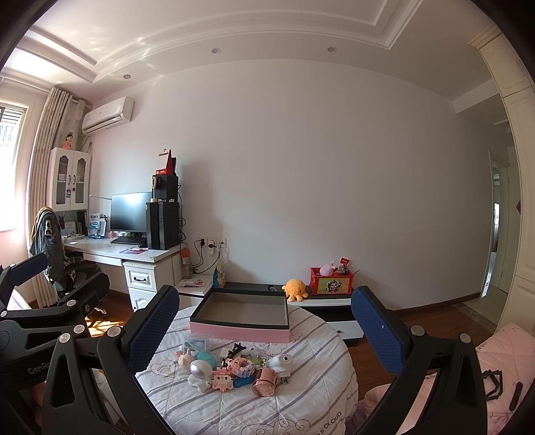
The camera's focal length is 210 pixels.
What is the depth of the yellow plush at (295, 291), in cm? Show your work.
Physical size ≈ 18.0 cm
Endpoints: (289, 279), (301, 301)
Apparent size = √((301 - 289)² + (301 - 279)²) = 25 px
Distance = focal length × physical size / apparent size = 210 × 18.0 / 25 = 151.2 cm
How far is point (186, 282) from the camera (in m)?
1.491
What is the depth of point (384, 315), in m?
0.081
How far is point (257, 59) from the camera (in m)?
1.558
